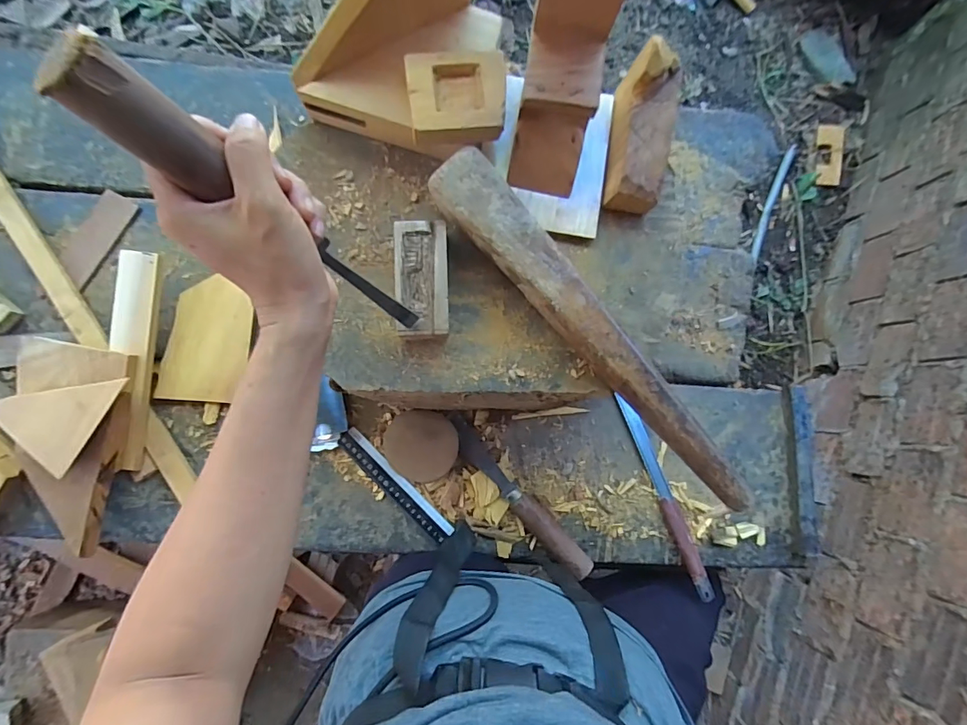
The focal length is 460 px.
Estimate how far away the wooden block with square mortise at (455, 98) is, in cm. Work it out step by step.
Opposite edges: (406, 93), (506, 93)
Actual span parallel to the image plane ≈ 8.5 cm
Span in pixels = 506 − 406 = 100 px
Distance = focal length × actual span ÷ span in pixels = 460 × 8.5 ÷ 100 = 39.1 cm
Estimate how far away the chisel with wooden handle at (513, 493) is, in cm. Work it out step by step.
Opposite edges: (449, 416), (589, 574)
Actual span parallel to the image plane ≈ 26.9 cm
Span in pixels = √((589 − 449)² + (574 − 416)²) = 211 px
Distance = focal length × actual span ÷ span in pixels = 460 × 26.9 ÷ 211 = 58.6 cm
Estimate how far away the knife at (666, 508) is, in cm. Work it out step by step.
Opposite edges: (621, 396), (708, 601)
Actual span parallel to the image plane ≈ 29.9 cm
Span in pixels = √((708 − 621)² + (601 − 396)²) = 223 px
Distance = focal length × actual span ÷ span in pixels = 460 × 29.9 ÷ 223 = 61.7 cm
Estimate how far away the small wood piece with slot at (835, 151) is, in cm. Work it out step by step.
Opposite edges: (831, 124), (826, 187)
Actual span parallel to the image plane ≈ 18.9 cm
Span in pixels = √((831 − 826)² + (187 − 124)²) = 63 px
Distance = focal length × actual span ÷ span in pixels = 460 × 18.9 ÷ 63 = 138.0 cm
